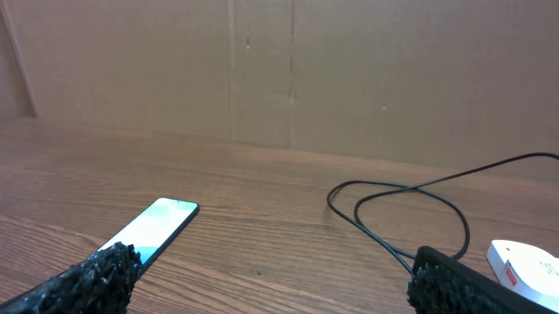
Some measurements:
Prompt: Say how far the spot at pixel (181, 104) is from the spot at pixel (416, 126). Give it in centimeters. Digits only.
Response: 54.2

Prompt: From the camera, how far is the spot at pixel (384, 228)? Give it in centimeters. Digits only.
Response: 39.8

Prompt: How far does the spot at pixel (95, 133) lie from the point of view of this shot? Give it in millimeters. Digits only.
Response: 756

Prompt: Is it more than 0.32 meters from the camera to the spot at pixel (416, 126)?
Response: yep

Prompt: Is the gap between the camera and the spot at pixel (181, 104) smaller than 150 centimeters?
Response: yep

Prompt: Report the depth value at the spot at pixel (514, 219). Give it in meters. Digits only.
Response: 0.414

